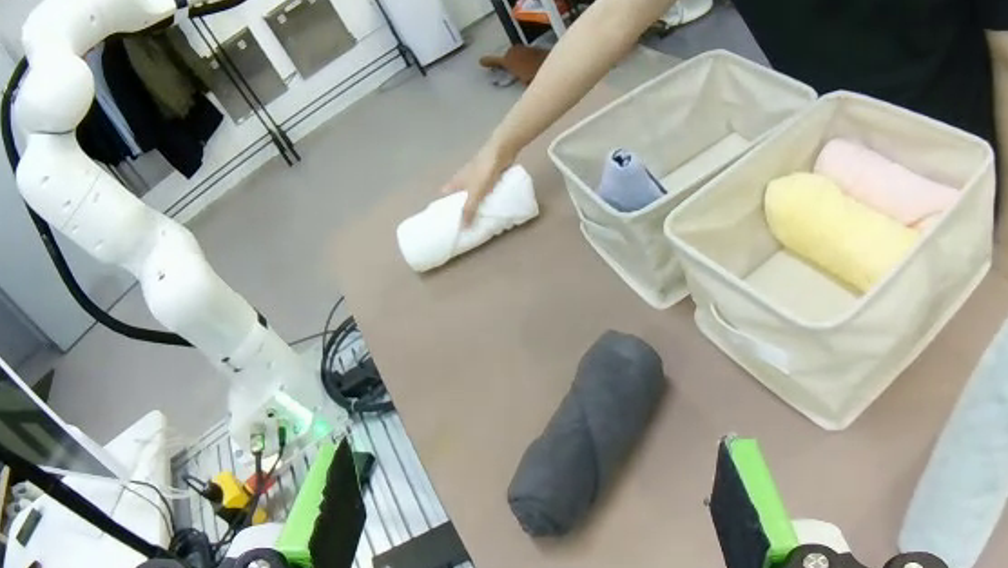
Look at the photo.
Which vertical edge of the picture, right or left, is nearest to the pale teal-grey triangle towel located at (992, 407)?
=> Right.
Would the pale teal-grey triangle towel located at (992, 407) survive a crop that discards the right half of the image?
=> No.
